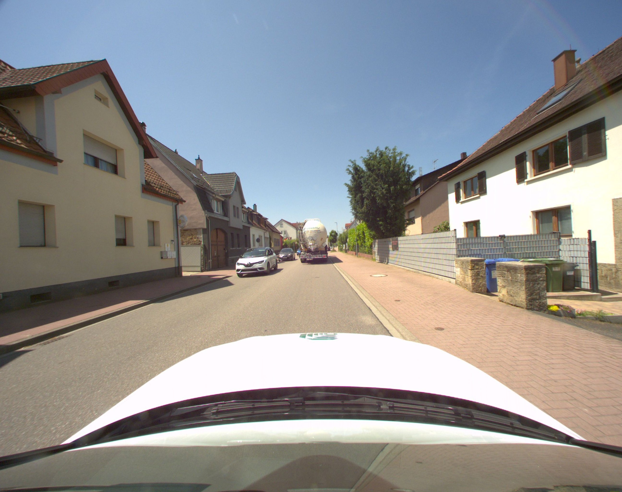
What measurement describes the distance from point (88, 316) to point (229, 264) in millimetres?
17004

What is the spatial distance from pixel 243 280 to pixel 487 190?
1419 centimetres

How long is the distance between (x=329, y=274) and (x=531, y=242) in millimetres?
8339

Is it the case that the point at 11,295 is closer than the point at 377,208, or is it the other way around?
the point at 11,295

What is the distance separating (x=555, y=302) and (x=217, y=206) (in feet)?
72.8

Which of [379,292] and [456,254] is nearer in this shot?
[379,292]

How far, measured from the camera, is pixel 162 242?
41.8ft

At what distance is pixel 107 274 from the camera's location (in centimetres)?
928

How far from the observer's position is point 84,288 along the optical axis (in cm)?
834

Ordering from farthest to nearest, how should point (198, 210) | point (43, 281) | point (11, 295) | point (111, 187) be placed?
point (198, 210) > point (111, 187) > point (43, 281) > point (11, 295)

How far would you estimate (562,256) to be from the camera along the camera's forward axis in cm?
815

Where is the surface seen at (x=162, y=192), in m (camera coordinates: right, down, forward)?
(-8.41, -2.82, 12.84)

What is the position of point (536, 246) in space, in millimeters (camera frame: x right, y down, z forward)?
(7903, 66, 8305)

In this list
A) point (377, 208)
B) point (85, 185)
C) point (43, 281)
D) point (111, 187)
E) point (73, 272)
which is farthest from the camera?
point (377, 208)

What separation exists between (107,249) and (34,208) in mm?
2499

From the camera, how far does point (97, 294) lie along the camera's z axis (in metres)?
8.74

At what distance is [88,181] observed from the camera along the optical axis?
876cm

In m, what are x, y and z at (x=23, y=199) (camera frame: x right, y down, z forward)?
(-8.42, -1.28, 6.71)

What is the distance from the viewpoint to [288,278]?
11.2m

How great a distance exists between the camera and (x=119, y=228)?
1040 centimetres

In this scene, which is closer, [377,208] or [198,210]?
[377,208]

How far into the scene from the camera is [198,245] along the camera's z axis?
1787 centimetres

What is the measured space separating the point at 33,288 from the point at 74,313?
233cm
